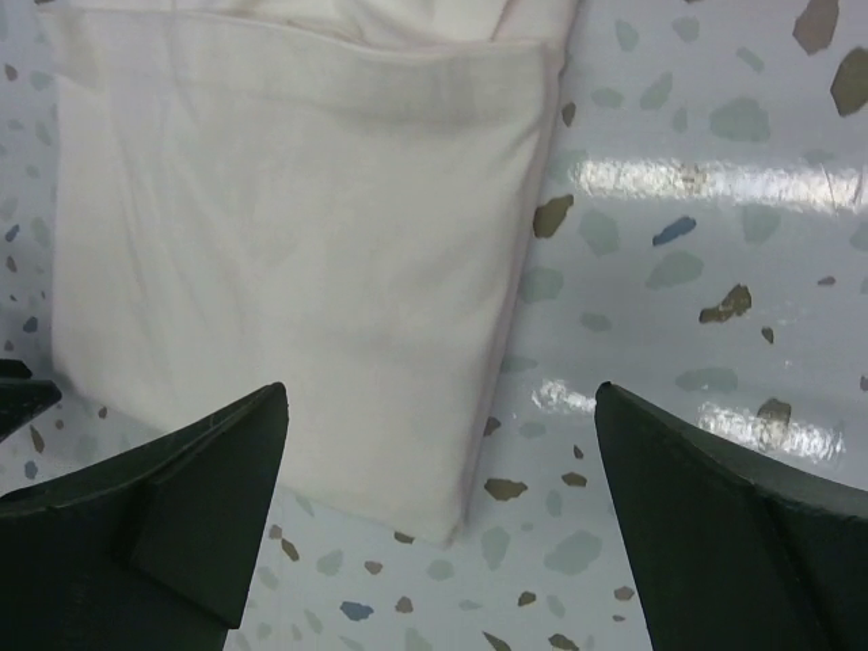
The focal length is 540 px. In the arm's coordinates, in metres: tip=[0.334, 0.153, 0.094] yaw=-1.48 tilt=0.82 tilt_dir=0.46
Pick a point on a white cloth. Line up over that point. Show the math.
White cloth: pixel (300, 182)
Where the gripper would land: (513, 353)
Gap right in the picture ≈ -0.102 m
Gap up in the picture ≈ 0.076 m
Picture right, in the arm's axes = (cos(yaw), sin(yaw)) = (cos(-1.48), sin(-1.48)) = (0.091, -0.996)
Picture up, in the arm's axes = (-sin(yaw), cos(yaw)) = (0.996, 0.091)
Move = gap right × picture right + gap up × picture up = -0.102 × (0.091, -0.996) + 0.076 × (0.996, 0.091) = (0.066, 0.109) m
Target = tip + move = (0.334, 0.153) + (0.066, 0.109) = (0.400, 0.262) m
Distance to move = √(0.066² + 0.109²) = 0.127 m
Already lined up (within 0.02 m)? 0.127 ≥ 0.02, so no
